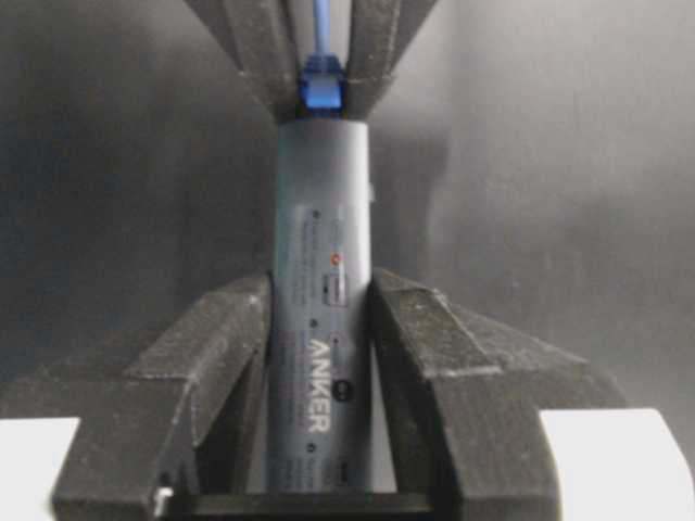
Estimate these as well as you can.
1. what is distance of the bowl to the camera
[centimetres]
I can't see the bowl here.
2. Locate a hub with one point.
x=323, y=293
